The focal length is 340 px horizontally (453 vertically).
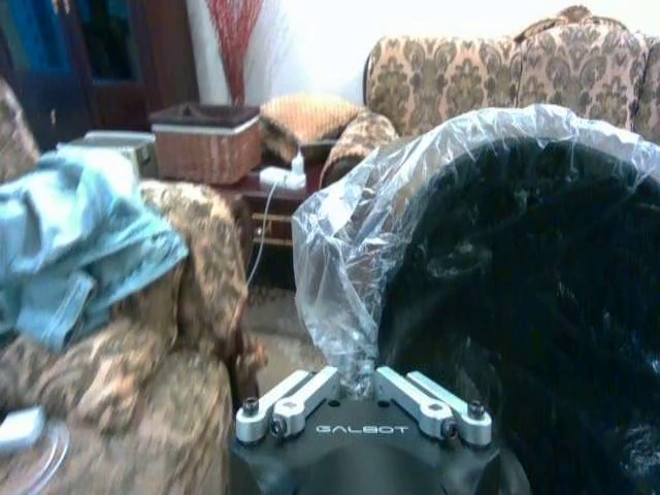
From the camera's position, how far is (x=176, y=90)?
2072mm

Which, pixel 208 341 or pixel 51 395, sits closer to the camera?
pixel 51 395

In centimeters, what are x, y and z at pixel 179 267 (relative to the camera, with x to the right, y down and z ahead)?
(-38.9, 3.1, 84.3)

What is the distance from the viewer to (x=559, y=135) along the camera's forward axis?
243 millimetres

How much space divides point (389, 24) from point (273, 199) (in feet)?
3.543

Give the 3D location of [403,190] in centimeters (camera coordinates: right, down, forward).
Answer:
(4.6, -3.0, 22.3)

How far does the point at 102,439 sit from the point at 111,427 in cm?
2.4

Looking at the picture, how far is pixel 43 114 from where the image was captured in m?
2.034

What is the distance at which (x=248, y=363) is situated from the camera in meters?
1.028

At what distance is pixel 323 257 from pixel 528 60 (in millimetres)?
1820

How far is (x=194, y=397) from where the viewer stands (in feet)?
2.445

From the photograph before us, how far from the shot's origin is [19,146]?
0.935 meters

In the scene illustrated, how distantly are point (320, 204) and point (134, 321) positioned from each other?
724mm

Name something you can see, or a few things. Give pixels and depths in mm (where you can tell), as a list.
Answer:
- trash bin (537, 308)
- blue cloth (72, 242): 703 mm

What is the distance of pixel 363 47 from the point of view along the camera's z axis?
1986 mm

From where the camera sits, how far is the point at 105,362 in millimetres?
706

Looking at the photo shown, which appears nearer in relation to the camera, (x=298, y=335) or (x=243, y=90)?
(x=298, y=335)

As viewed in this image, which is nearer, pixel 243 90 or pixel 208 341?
pixel 208 341
